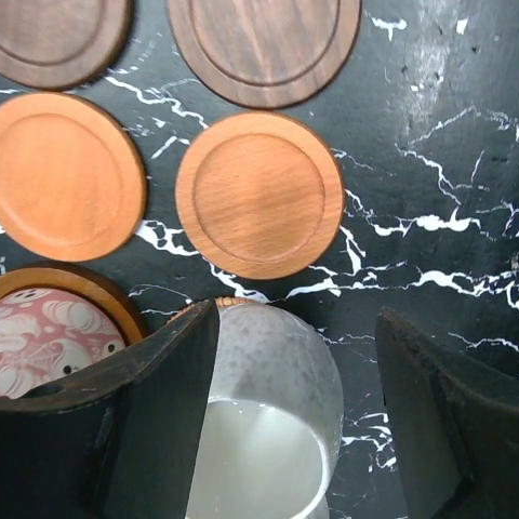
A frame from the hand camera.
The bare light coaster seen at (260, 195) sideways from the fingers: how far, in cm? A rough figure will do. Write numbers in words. left by two centimetres
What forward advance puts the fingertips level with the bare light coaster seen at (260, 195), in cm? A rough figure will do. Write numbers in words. nine centimetres
